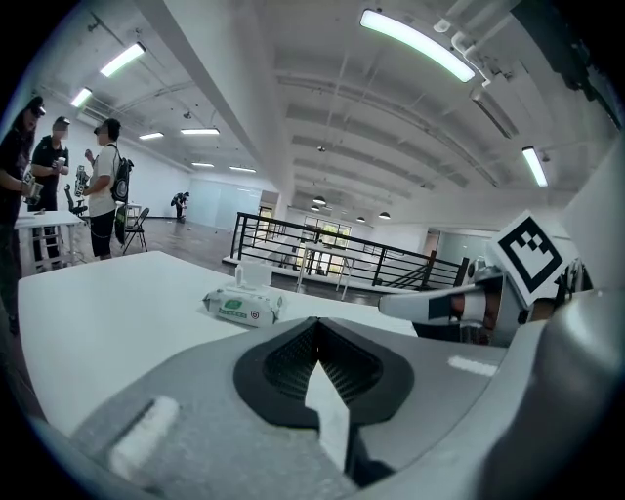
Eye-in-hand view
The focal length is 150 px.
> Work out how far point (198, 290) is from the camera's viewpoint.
Approximately 13.0 in
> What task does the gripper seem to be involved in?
Handling items on a white table
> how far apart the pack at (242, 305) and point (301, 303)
Approximately 8.1 in
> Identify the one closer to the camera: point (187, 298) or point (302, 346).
Point (302, 346)
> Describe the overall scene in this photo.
A fisheye view shows a gripper over a white table with a packet of wipes on it, in a large room with white walls and bright ceiling lights. A few people stand on the left near another table, and one more person is farther back. A black railing runs across the middle of the background, and a black-and-white square marker is on the right.
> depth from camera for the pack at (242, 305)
Approximately 10.4 in
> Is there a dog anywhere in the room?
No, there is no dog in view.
